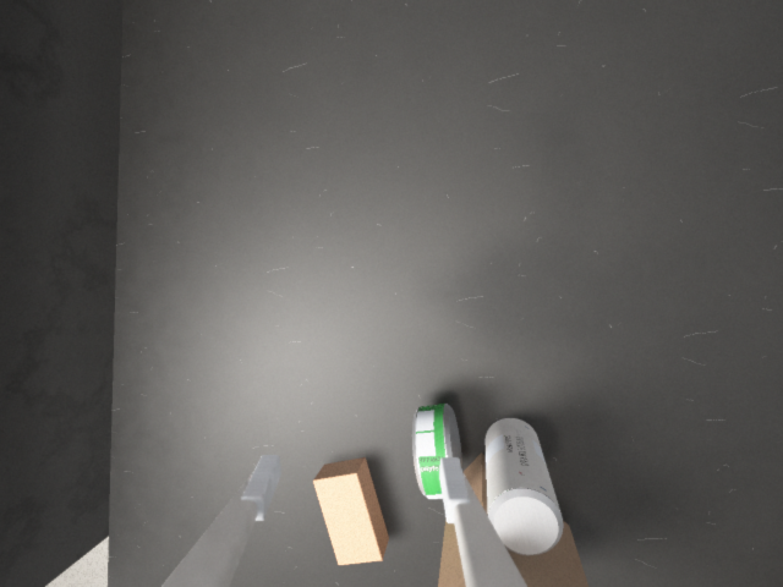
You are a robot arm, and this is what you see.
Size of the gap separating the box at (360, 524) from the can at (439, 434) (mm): 73
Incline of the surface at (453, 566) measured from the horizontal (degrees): 90
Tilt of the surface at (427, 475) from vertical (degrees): 88
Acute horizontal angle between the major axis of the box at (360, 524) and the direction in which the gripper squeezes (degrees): 73
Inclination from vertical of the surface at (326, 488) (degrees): 90
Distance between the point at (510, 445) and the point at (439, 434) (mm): 63
